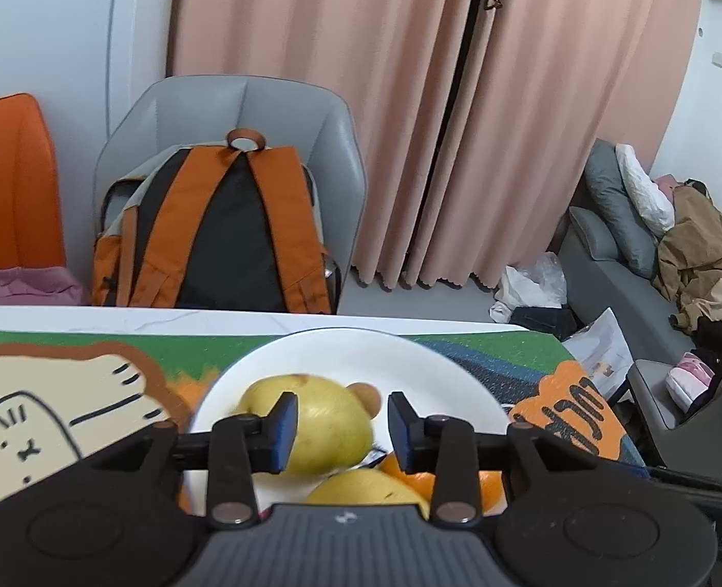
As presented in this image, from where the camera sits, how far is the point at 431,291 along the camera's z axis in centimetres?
177.9

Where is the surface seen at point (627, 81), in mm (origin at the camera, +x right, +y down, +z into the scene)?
(1335, -1066, 1330)

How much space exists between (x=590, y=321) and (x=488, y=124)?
99.1 centimetres

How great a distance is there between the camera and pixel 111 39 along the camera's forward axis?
0.538 meters

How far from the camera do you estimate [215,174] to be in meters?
0.522

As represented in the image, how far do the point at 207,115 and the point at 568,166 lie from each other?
1.634 metres

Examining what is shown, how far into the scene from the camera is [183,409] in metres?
0.236

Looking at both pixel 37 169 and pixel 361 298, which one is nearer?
pixel 37 169

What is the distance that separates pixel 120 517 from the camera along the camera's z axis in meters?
0.048

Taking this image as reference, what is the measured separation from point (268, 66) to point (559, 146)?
1.275 m

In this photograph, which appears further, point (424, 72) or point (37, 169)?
point (424, 72)

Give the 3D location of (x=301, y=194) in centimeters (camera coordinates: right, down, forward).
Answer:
(-8.5, -14.4, 53.6)

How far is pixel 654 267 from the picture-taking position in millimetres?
1456

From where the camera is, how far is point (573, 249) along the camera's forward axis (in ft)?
5.541

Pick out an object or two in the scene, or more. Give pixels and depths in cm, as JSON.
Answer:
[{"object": "plate", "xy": [430, 363], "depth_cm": 27.5}, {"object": "white table", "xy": [91, 317], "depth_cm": 27.8}, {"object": "orange-and-black backpack", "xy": [225, 235], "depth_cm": 49.9}, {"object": "cluttered sofa", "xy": [657, 254], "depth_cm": 145.1}, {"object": "grey chair", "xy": [245, 101], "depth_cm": 60.0}]

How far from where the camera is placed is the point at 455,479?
0.070 m

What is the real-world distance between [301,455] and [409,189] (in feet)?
4.472
